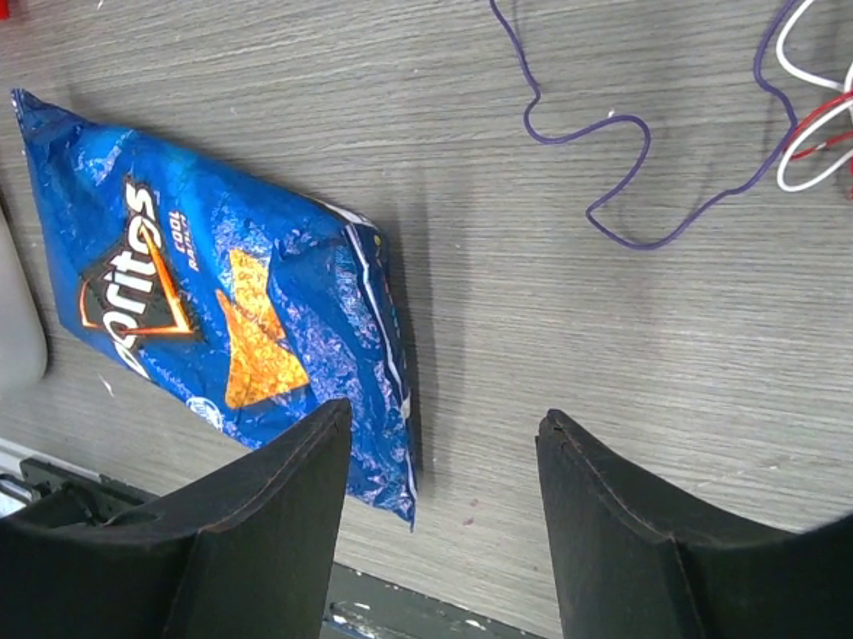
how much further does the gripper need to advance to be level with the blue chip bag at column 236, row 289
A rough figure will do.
15 cm
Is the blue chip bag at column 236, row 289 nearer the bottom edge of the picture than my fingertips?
no
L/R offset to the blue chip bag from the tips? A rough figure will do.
left 12 cm
